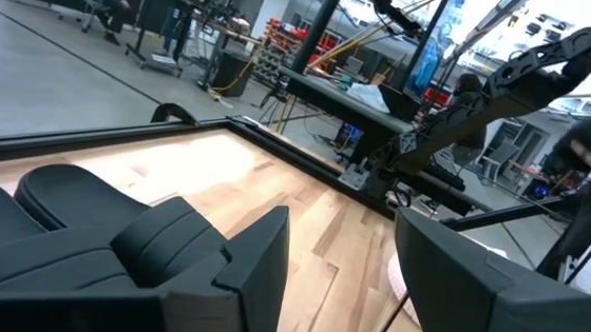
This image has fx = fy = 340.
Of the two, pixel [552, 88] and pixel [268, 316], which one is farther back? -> Pixel [552, 88] is more distant.
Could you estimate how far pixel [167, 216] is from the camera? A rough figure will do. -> I'd estimate 31 cm.
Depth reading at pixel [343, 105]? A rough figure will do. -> Close to 108 cm.
